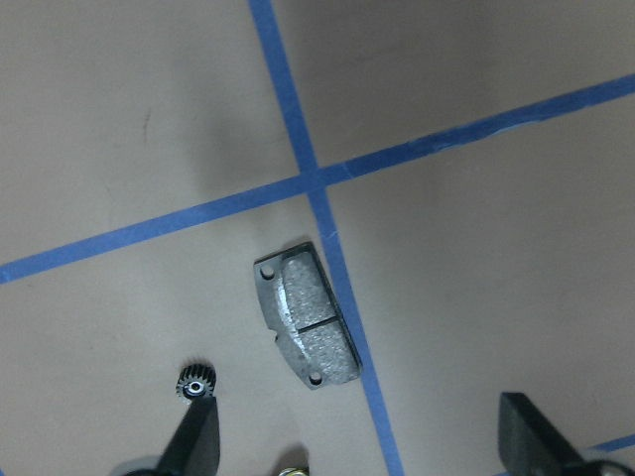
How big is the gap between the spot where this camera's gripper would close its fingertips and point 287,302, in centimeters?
10.4

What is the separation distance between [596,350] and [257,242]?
0.22 m

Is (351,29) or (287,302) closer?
(351,29)

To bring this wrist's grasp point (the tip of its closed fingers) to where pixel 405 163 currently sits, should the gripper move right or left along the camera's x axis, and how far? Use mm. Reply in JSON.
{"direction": "right", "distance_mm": 32}

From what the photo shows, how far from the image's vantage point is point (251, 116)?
22.9 cm

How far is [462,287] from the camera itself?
26.9cm

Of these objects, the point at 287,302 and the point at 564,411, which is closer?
the point at 287,302

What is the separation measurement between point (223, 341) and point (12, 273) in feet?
0.39

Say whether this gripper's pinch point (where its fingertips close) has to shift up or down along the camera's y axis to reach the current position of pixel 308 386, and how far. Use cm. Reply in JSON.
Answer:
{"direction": "down", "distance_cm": 3.1}

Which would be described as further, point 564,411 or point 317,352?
point 564,411

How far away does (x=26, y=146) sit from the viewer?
8.90 inches

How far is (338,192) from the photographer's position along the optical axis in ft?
0.80

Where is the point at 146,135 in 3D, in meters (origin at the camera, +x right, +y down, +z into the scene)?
(-0.086, -0.052, 0.229)

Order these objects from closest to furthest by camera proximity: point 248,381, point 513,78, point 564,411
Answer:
point 513,78
point 248,381
point 564,411

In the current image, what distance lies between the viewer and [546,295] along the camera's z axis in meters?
0.28

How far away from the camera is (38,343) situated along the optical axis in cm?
26.1

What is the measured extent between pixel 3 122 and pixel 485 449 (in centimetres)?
34.4

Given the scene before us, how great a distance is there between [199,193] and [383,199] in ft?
0.32

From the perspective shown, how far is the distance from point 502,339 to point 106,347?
0.24 m

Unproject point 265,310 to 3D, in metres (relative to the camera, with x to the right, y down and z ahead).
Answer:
(-0.031, 0.040, 0.262)

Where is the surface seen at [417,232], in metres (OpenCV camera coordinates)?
(0.054, -0.004, 0.256)

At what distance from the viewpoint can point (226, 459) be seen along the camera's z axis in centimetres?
29.8

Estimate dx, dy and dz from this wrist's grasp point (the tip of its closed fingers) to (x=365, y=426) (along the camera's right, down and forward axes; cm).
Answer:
(1.7, 6.4, 13.7)

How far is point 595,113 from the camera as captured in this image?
24.0cm

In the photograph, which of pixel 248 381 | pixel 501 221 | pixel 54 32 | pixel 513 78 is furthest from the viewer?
pixel 248 381

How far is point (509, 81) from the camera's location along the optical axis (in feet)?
0.76

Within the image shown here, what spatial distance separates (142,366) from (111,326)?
3.0 cm
